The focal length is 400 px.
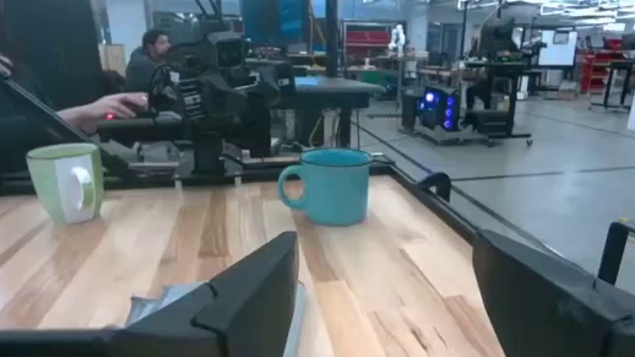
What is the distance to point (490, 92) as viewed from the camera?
4.660 metres

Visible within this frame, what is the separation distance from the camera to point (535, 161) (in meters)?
4.014

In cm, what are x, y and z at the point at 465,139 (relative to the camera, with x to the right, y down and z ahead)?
(177.8, -47.0, 466.3)

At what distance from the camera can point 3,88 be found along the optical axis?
691 millimetres

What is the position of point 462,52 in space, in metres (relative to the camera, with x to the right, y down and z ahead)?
(2.033, -1.763, 5.408)

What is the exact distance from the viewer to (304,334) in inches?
14.64

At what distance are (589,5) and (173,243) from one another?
6627 millimetres

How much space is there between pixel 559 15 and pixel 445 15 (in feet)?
5.276

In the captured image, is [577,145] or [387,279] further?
[577,145]

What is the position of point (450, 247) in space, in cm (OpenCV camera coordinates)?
(18.1, 9.3, 52.9)

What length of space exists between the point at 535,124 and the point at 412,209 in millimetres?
5613

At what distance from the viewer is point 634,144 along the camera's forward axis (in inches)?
183.51

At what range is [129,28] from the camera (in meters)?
5.146

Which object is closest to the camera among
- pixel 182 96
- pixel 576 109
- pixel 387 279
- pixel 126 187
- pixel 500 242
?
pixel 500 242

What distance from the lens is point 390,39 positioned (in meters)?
5.426

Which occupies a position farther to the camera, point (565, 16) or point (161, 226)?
point (565, 16)

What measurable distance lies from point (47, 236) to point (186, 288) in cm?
28.6

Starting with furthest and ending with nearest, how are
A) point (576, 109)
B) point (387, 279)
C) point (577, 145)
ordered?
point (576, 109) > point (577, 145) > point (387, 279)

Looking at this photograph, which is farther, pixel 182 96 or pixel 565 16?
pixel 565 16

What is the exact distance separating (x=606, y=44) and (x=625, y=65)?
414mm

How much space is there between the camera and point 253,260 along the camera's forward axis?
87 millimetres

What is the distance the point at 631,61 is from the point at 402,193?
655.9 cm

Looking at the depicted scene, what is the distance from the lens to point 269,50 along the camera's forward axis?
51.35 inches
